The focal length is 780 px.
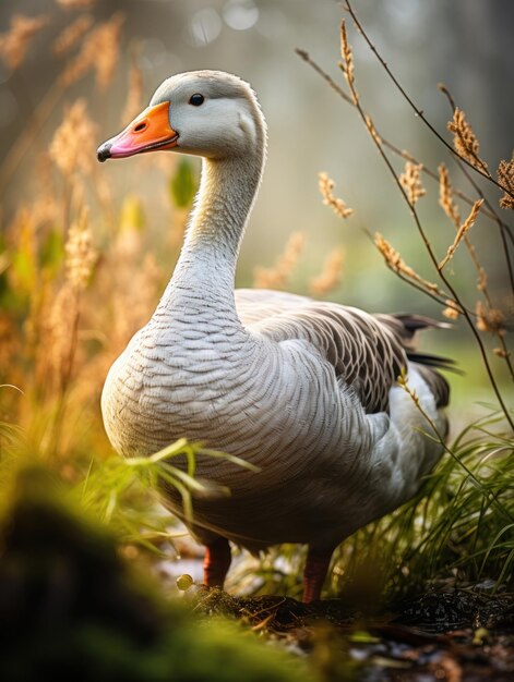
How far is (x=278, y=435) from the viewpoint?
6.24 feet

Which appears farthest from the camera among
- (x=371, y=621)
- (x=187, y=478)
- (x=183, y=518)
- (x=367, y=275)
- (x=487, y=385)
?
(x=367, y=275)

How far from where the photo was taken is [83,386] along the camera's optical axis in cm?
386

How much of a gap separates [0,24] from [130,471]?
24.6 ft

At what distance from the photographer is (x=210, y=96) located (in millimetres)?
2230

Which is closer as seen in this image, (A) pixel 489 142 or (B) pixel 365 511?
(B) pixel 365 511

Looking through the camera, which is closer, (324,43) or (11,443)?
(11,443)

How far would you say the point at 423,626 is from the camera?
6.61 feet

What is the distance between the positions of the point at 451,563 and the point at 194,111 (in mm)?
1604

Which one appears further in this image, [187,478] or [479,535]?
[479,535]

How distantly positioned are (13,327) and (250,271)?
4.52 metres

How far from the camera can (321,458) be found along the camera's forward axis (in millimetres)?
2055

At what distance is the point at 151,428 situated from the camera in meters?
1.88

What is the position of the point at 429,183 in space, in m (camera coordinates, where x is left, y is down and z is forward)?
(-1.75, -1.60, 7.93)

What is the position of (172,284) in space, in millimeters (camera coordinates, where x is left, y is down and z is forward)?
(227, -152, 2107)

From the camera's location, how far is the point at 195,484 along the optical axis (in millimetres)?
1385

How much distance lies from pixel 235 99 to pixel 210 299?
651 millimetres

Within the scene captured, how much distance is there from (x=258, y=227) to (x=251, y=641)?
290 inches

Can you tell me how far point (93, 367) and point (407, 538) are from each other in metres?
1.83

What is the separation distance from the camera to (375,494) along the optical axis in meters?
2.36

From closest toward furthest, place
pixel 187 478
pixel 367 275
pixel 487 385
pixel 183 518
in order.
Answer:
pixel 187 478 < pixel 183 518 < pixel 487 385 < pixel 367 275

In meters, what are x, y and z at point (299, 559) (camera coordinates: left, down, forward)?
(-0.17, 0.86, 3.05)

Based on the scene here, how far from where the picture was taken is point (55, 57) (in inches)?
133
